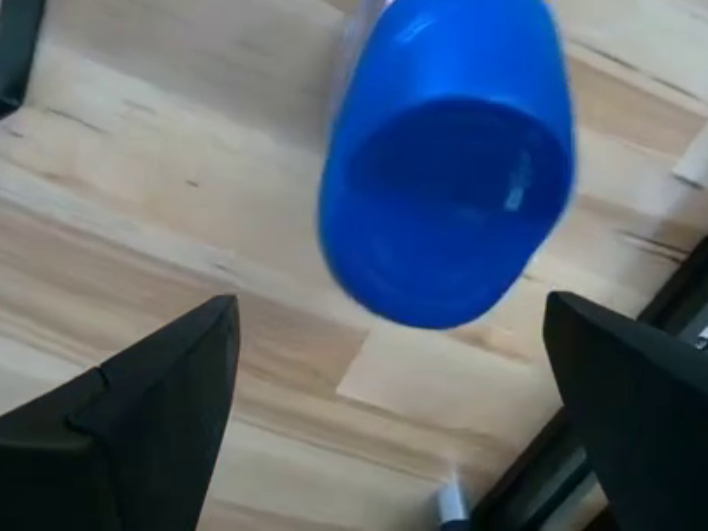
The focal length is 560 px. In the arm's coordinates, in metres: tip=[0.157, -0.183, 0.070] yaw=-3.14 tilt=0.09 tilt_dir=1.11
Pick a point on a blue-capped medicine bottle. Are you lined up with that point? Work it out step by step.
Blue-capped medicine bottle: pixel (450, 141)
Where the gripper would land: (399, 289)
Gap right in the picture ≈ 0.008 m
Gap up in the picture ≈ 0.031 m
Picture right, in the arm's axes = (cos(yaw), sin(yaw)) = (cos(-3.14), sin(-3.14)) = (-1.000, -0.002)
Picture up, in the arm's axes = (-sin(yaw), cos(yaw)) = (0.002, -1.000)
Move = gap right × picture right + gap up × picture up = 0.008 × (-1.000, -0.002) + 0.031 × (0.002, -1.000) = (-0.008, -0.031) m
New position = tip + move = (0.157, -0.183) + (-0.008, -0.031) = (0.149, -0.214) m
Distance to move = √((-0.008)² + (-0.031)²) = 0.032 m
Lined up (within 0.02 m)? 0.032 ≥ 0.02, so no
